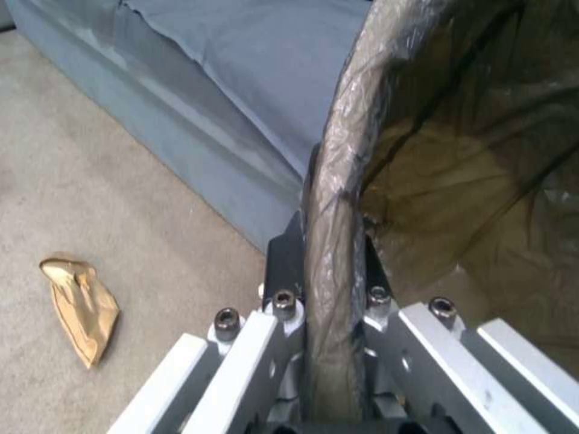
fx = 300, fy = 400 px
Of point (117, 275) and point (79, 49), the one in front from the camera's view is point (117, 275).
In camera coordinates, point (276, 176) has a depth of 43.0 centimetres.
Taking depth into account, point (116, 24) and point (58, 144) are 34.6 centimetres apart.
